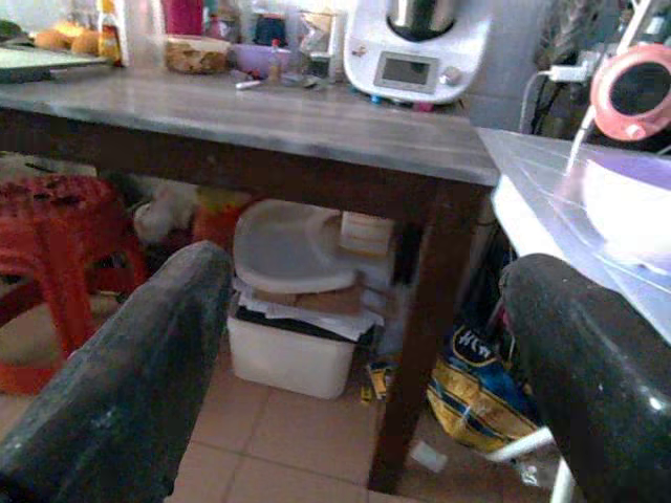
From this vantage point, how far off is the spot at pixel (304, 458), in cm? No need to be exact.
92cm
How far into the scene is the spot at pixel (6, 243), counting from the camera, in cm? No need to be exact.
78cm
What's the depth to the spot at pixel (56, 270), in cm? No need to be exact.
81cm
Which lies at a shorter distance from the camera: the spot at pixel (580, 355) or the spot at pixel (181, 220)?
the spot at pixel (580, 355)
distance from camera to the spot at pixel (161, 468), in cm? No need to be exact.
7cm
i need the depth for the spot at pixel (60, 209)
[cm] No need to be exact.
84cm
